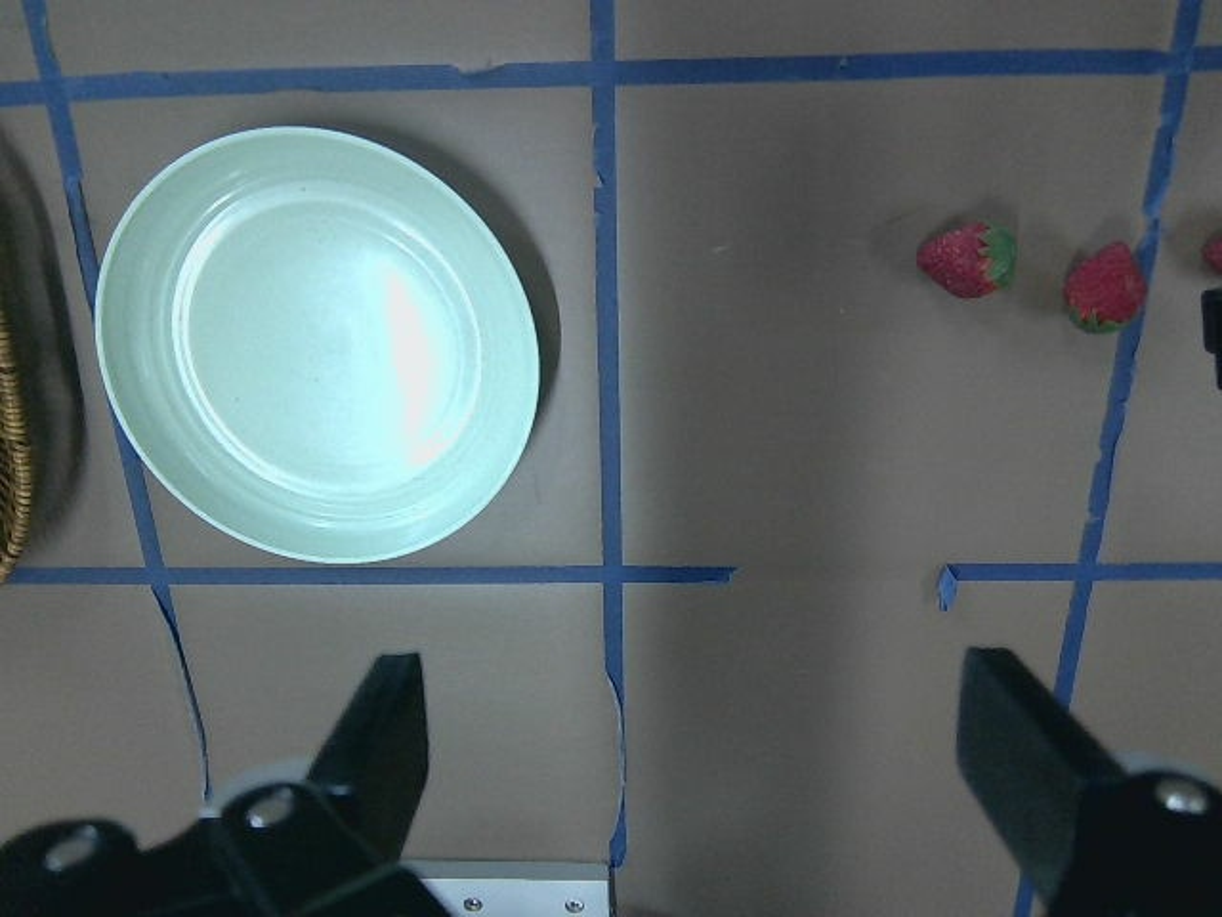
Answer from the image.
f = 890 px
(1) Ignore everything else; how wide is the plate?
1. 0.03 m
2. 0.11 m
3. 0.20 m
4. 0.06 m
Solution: 3
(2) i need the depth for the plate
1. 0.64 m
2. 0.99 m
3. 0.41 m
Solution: 3
